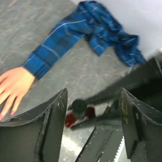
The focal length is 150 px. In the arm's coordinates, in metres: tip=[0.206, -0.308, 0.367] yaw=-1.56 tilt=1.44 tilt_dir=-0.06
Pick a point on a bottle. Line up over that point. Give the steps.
Bottle: at (71, 118)
Going straight down, the gripper lands at: (37, 135)
Error right in the image ≈ -0.009 m (measured in the arm's xy plane; from this camera angle, the point appears right of the landing spot)
Error up in the image ≈ -0.021 m (measured in the arm's xy plane; from this camera angle, the point appears above the landing spot)
Image right, in the arm's axes = (cos(yaw), sin(yaw)) = (cos(-1.56), sin(-1.56)) = (0.011, -1.000)
Image up, in the arm's axes = (-sin(yaw), cos(yaw)) = (1.000, 0.011)
Move = error right · image right + error up · image up = -0.009 · (0.011, -1.000) + (-0.021) · (1.000, 0.011) = (-0.021, 0.009) m
Goal = tip + move = (0.206, -0.308) + (-0.021, 0.009) = (0.185, -0.299) m
Distance to move = √((-0.021)² + 0.009²) = 0.023 m
Lined up already (within 0.02 m)? 0.023 ≥ 0.02, so no
